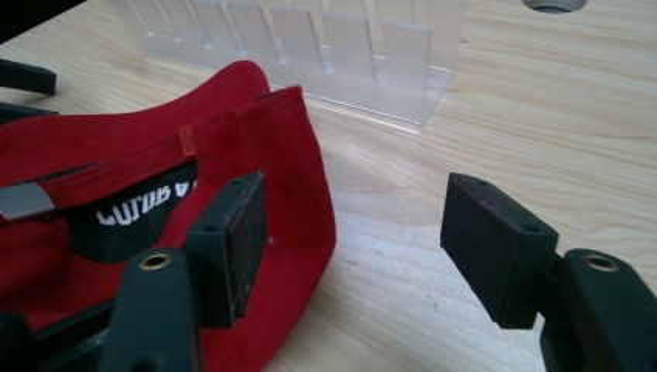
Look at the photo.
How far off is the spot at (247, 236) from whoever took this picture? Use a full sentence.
Seen from the camera, the spot at (247, 236) lies at a depth of 84 millimeters.
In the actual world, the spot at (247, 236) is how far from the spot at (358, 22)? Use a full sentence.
Measured point to point, the spot at (247, 236) and the spot at (358, 22) are 149 millimeters apart.
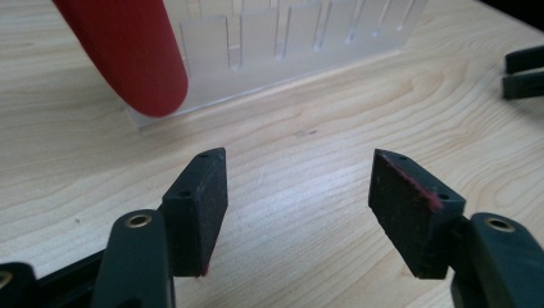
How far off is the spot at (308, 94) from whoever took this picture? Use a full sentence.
Seen from the camera, the spot at (308, 94) lies at a depth of 295 millimeters.
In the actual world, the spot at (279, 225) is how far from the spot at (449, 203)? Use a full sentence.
Measured point to point, the spot at (279, 225) and the spot at (449, 203) are 144 millimeters apart.
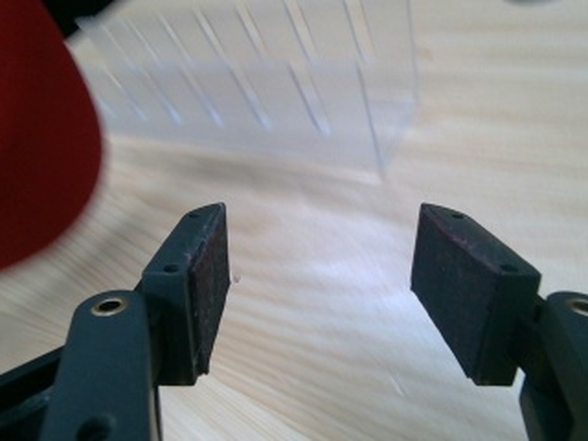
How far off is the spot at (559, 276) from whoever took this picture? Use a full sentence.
Seen from the camera, the spot at (559, 276) lies at a depth of 160 millimeters.
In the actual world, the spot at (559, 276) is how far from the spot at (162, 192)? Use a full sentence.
Measured point to point, the spot at (559, 276) and the spot at (162, 192) are 232 millimeters apart.
